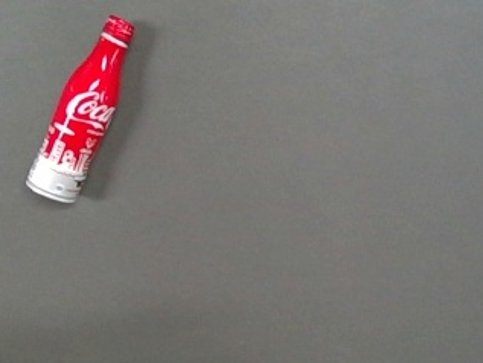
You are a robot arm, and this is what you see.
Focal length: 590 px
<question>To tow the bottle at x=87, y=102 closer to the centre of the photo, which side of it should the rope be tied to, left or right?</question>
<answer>Right</answer>
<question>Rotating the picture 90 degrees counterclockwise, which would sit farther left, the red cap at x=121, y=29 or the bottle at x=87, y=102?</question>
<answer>The red cap</answer>
